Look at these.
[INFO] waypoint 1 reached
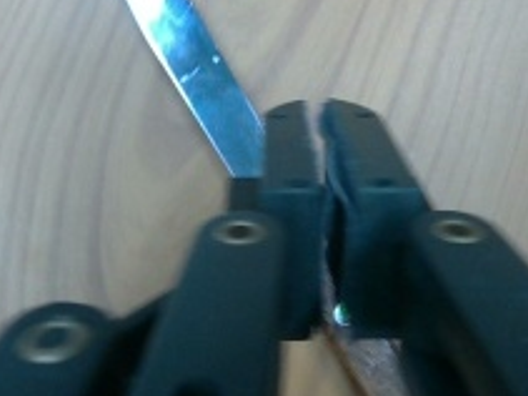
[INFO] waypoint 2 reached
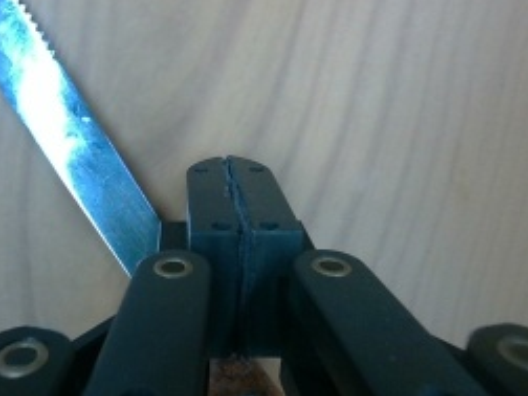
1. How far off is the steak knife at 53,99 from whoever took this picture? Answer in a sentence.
The steak knife at 53,99 sits about 10.3 cm away.
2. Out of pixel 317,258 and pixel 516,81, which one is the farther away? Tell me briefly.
Pixel 516,81, I'd say.
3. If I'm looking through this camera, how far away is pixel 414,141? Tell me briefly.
Maybe 11.6 cm.
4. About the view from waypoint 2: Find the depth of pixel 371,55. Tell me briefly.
11.4 cm from the camera.
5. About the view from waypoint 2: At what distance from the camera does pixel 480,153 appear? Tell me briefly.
11.8 cm.
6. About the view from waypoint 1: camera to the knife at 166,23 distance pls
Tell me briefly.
15.0 cm or so.
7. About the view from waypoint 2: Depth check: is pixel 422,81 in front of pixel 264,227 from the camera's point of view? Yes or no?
No
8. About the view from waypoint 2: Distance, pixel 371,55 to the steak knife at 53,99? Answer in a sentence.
It's about 7.6 cm.
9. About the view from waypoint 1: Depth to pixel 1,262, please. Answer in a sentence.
The camera is 14.9 cm from pixel 1,262.
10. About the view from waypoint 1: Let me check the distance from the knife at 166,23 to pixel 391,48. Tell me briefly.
Looks like 6.4 cm.
